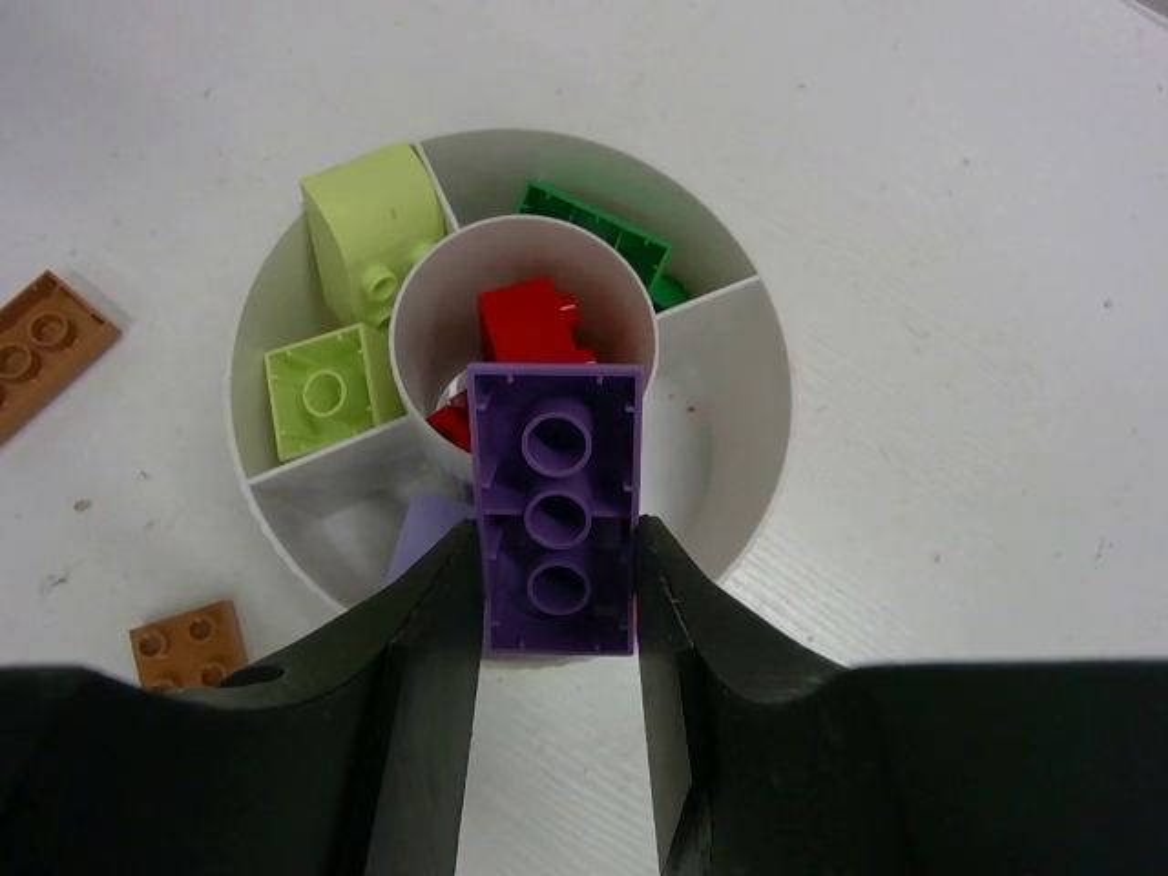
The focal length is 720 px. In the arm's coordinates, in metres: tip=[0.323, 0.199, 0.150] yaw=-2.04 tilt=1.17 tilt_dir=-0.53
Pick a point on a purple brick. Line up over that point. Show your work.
Purple brick: at (553, 427)
Where the gripper would land: (562, 536)
Gap right in the picture ≈ -0.004 m
Gap up in the picture ≈ 0.018 m
Picture right, in the arm's axes = (cos(yaw), sin(yaw)) = (cos(-2.04), sin(-2.04)) = (-0.452, -0.892)
Picture up, in the arm's axes = (-sin(yaw), cos(yaw)) = (0.892, -0.452)
Move = gap right · picture right + gap up · picture up = -0.004 · (-0.452, -0.892) + 0.018 · (0.892, -0.452) = (0.018, -0.005) m
Goal = tip + move = (0.323, 0.199) + (0.018, -0.005) = (0.341, 0.194) m
Length of the move = √(0.018² + (-0.005)²) = 0.019 m
Already lined up (within 0.02 m)? 0.019 < 0.02, so yes
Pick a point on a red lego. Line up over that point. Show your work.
Red lego: at (530, 320)
Where the gripper would land: (562, 536)
Gap right in the picture ≈ -0.007 m
Gap up in the picture ≈ 0.056 m
Picture right, in the arm's axes = (cos(yaw), sin(yaw)) = (cos(-2.04), sin(-2.04)) = (-0.452, -0.892)
Picture up, in the arm's axes = (-sin(yaw), cos(yaw)) = (0.892, -0.452)
Move = gap right · picture right + gap up · picture up = -0.007 · (-0.452, -0.892) + 0.056 · (0.892, -0.452) = (0.053, -0.019) m
Goal = tip + move = (0.323, 0.199) + (0.053, -0.019) = (0.376, 0.180) m
Length of the move = √(0.053² + (-0.019)²) = 0.056 m
Already lined up (within 0.02 m)? 0.056 ≥ 0.02, so no
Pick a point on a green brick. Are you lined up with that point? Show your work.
Green brick: at (331, 382)
Where the gripper would land: (562, 536)
Gap right in the picture ≈ -0.060 m
Gap up in the picture ≈ 0.049 m
Picture right, in the arm's axes = (cos(yaw), sin(yaw)) = (cos(-2.04), sin(-2.04)) = (-0.452, -0.892)
Picture up, in the arm's axes = (-sin(yaw), cos(yaw)) = (0.892, -0.452)
Move = gap right · picture right + gap up · picture up = -0.060 · (-0.452, -0.892) + 0.049 · (0.892, -0.452) = (0.071, 0.031) m
Goal = tip + move = (0.323, 0.199) + (0.071, 0.031) = (0.394, 0.230) m
Length of the move = √(0.071² + 0.031²) = 0.077 m
Lined up (within 0.02 m)? 0.077 ≥ 0.02, so no
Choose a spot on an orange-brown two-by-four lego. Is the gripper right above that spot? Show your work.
Orange-brown two-by-four lego: at (55, 333)
Where the gripper would land: (562, 536)
Gap right in the picture ≈ -0.176 m
Gap up in the picture ≈ 0.091 m
Picture right, in the arm's axes = (cos(yaw), sin(yaw)) = (cos(-2.04), sin(-2.04)) = (-0.452, -0.892)
Picture up, in the arm's axes = (-sin(yaw), cos(yaw)) = (0.892, -0.452)
Move = gap right · picture right + gap up · picture up = -0.176 · (-0.452, -0.892) + 0.091 · (0.892, -0.452) = (0.161, 0.116) m
Goal = tip + move = (0.323, 0.199) + (0.161, 0.116) = (0.484, 0.315) m
Length of the move = √(0.161² + 0.116²) = 0.198 m
Lined up (within 0.02 m)? 0.198 ≥ 0.02, so no
